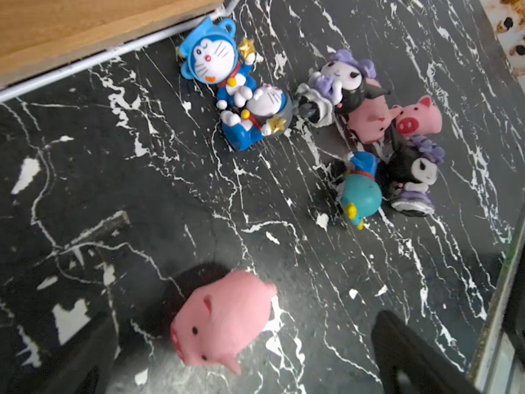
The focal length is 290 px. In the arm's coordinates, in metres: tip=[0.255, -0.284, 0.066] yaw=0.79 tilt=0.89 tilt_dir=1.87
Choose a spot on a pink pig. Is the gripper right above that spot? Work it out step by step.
Pink pig: at (222, 317)
Spot straight below the gripper: (209, 311)
Offset right in the picture ≈ 0.006 m
Offset up in the picture ≈ -0.003 m
Picture right, in the arm's axes = (cos(yaw), sin(yaw)) = (cos(0.79), sin(0.79)) = (0.704, 0.710)
Picture up, in the arm's axes = (-sin(yaw), cos(yaw)) = (-0.710, 0.704)
Move = offset right × picture right + offset up × picture up = 0.006 × (0.704, 0.710) + (-0.003) × (-0.710, 0.704) = (0.006, 0.002) m
Target = tip + move = (0.255, -0.284) + (0.006, 0.002) = (0.261, -0.282) m
Length of the move = √(0.006² + 0.002²) = 0.006 m
Lined up (within 0.02 m)? 0.006 < 0.02, so yes
